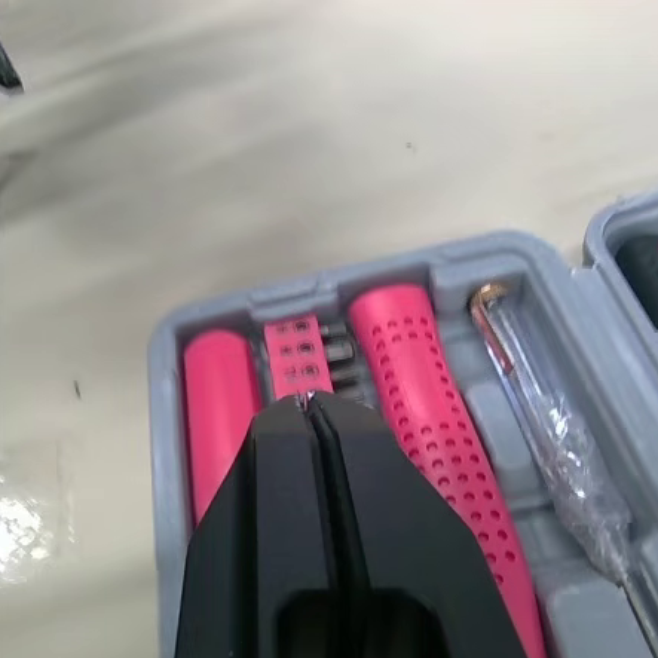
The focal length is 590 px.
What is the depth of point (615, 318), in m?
0.149
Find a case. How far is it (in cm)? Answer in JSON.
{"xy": [621, 372], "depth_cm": 14.2}
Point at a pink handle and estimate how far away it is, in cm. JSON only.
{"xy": [392, 318], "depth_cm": 16.3}
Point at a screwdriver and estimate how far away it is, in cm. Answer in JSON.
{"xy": [591, 508], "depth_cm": 13.0}
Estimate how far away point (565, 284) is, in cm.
15.8
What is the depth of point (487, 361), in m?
0.158
